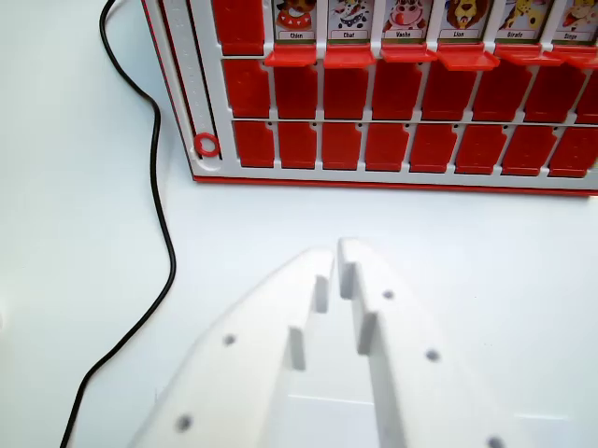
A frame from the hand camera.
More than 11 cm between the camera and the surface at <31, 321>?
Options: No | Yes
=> Yes
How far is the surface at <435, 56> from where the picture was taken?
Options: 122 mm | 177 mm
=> 177 mm
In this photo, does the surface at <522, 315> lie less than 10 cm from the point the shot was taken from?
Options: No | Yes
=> No
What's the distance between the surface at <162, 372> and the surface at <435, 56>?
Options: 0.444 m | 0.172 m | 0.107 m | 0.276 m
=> 0.276 m
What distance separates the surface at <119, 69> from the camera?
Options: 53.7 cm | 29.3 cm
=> 29.3 cm
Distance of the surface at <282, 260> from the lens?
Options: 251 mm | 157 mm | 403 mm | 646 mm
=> 251 mm
